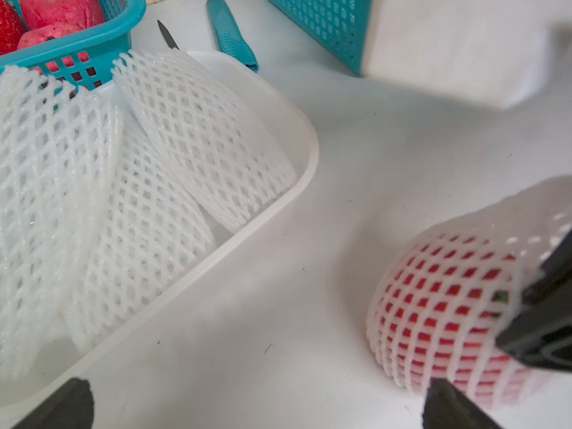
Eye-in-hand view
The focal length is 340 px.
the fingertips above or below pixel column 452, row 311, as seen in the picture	below
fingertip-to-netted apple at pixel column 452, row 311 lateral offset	8 cm to the right
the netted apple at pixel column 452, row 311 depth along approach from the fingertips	5 cm
